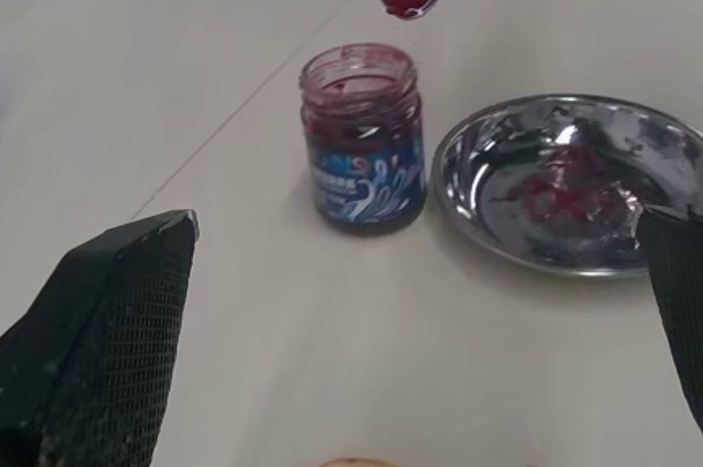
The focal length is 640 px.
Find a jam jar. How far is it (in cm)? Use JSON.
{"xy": [359, 112], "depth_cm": 28.0}
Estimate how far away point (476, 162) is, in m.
0.344
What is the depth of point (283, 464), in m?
0.229
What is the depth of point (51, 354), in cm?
6.1
